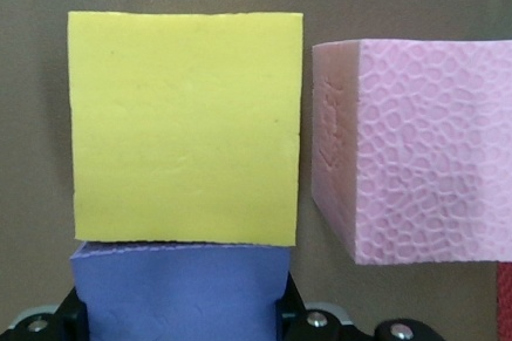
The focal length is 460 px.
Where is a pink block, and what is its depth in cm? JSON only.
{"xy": [451, 144], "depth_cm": 11.4}
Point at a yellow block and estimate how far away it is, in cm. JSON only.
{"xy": [185, 99], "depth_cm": 11.5}
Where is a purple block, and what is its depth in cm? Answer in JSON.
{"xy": [183, 314], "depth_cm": 12.7}
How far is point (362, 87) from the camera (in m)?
0.113
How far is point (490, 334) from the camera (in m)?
0.186
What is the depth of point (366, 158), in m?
0.115
